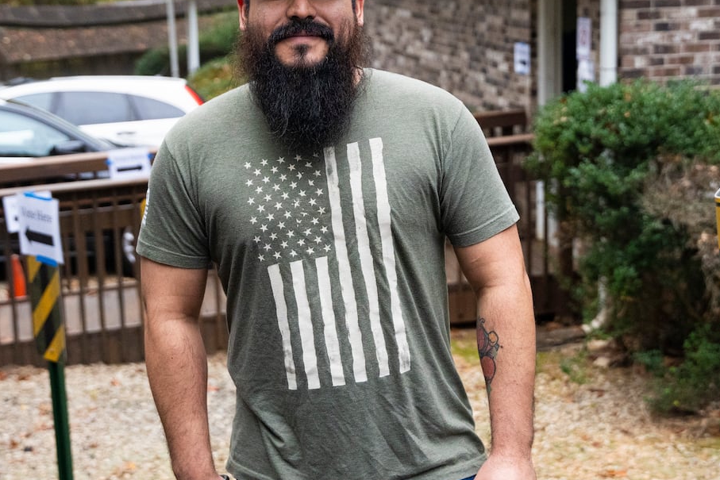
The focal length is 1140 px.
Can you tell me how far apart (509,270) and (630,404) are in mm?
4282

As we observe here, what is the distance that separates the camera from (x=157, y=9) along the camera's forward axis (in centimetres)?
3164

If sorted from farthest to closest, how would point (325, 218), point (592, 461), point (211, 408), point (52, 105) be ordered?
point (52, 105), point (211, 408), point (592, 461), point (325, 218)

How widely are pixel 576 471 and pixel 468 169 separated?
3.60 meters

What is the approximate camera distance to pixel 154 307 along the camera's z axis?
7.83ft

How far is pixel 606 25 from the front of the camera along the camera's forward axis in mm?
7580

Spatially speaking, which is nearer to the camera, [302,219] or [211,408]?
[302,219]

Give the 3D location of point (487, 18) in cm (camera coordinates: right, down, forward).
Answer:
(116, -203, 1038)

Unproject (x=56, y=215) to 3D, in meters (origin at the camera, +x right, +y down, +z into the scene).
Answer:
(-1.16, -0.09, 4.40)

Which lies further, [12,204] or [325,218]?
[12,204]

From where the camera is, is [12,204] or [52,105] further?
[52,105]

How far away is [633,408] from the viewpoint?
625 centimetres

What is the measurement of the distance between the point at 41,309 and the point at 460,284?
3.82 meters

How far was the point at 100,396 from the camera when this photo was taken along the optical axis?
7.04m

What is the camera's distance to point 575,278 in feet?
25.6

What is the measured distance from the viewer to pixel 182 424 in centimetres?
239

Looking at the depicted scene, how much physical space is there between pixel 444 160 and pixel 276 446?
0.66 m

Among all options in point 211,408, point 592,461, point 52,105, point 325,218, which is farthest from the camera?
point 52,105

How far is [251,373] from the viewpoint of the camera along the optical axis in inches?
91.3

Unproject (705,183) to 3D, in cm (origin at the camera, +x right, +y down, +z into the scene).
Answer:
(177, -29, 582)

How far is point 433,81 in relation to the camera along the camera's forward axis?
1228 centimetres

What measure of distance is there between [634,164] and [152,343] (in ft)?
14.1

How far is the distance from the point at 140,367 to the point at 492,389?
5.70 meters
